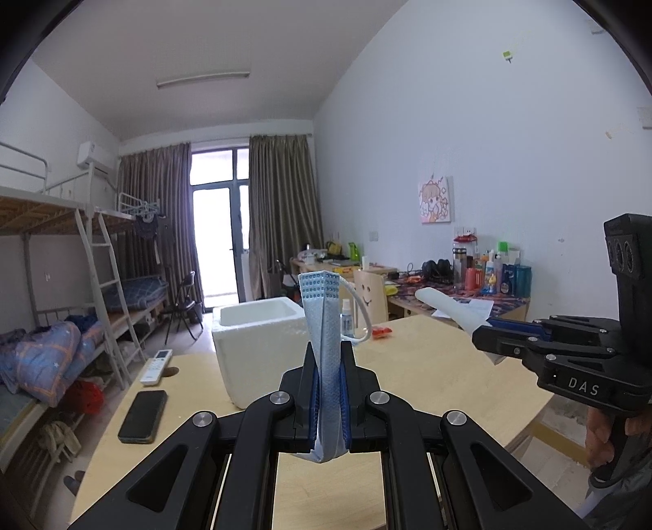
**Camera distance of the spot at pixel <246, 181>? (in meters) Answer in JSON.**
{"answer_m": 3.62}

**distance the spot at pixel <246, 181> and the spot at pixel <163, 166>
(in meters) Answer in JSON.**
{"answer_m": 1.42}

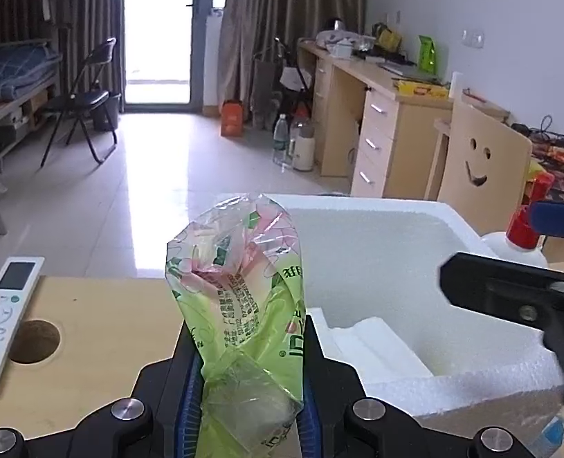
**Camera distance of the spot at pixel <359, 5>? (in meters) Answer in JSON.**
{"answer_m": 3.15}

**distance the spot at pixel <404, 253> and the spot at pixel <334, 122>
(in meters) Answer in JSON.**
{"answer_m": 2.24}

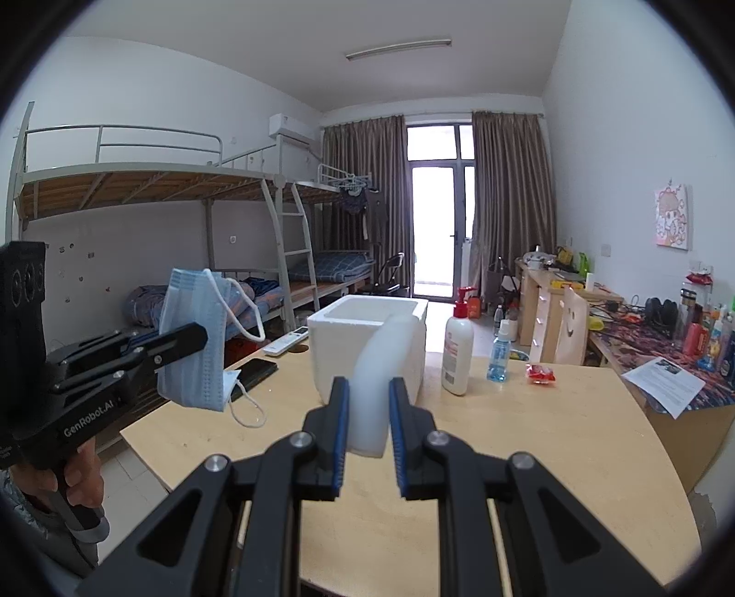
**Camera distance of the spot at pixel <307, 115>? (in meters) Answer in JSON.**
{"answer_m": 3.44}

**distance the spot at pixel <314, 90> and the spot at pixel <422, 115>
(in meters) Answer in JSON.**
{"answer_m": 1.56}

